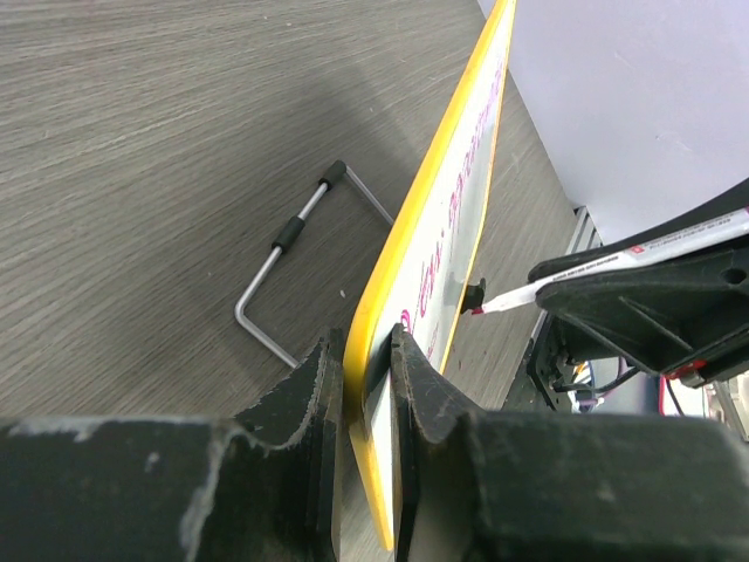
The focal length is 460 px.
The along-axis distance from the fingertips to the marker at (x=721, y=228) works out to 6 cm.
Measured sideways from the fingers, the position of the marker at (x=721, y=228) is 15 cm to the right.
